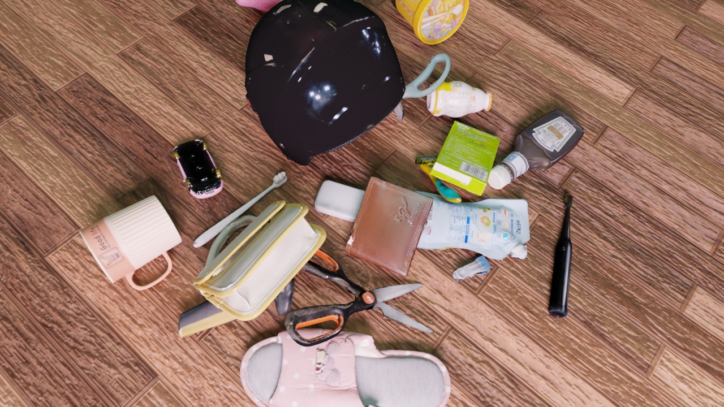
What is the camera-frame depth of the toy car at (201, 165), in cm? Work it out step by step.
Edge pixels: (187, 141), (210, 197)
True size across the view ≈ 9.4 cm
Size in the image = √((210 - 187)² + (197 - 141)²) = 61 px
Focal length ≈ 520 px
Distance = focal length · true size / size in the image = 520 · 9.4 / 61 = 80.1 cm
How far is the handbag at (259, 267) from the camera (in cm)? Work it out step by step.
Edge pixels: (306, 206), (211, 302)
True size across the view ≈ 18.3 cm
Size in the image = √((306 - 211)² + (302 - 206)²) = 135 px
Distance = focal length · true size / size in the image = 520 · 18.3 / 135 = 70.5 cm
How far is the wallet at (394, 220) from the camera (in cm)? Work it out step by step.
Edge pixels: (402, 187), (374, 264)
True size across the view ≈ 12.1 cm
Size in the image = √((402 - 374)² + (264 - 187)²) = 82 px
Distance = focal length · true size / size in the image = 520 · 12.1 / 82 = 76.7 cm
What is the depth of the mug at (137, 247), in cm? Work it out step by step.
Edge pixels: (99, 266), (175, 227)
True size across the view ≈ 12.0 cm
Size in the image = √((175 - 99)² + (266 - 227)²) = 85 px
Distance = focal length · true size / size in the image = 520 · 12.0 / 85 = 73.4 cm
